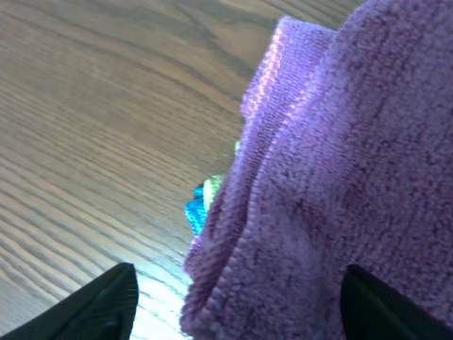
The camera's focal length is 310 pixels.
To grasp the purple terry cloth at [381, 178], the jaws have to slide right.
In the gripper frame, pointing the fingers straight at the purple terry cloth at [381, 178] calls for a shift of 4.8 centimetres right and 2.6 centimetres up.
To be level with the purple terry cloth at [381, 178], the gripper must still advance 1.8 centimetres.
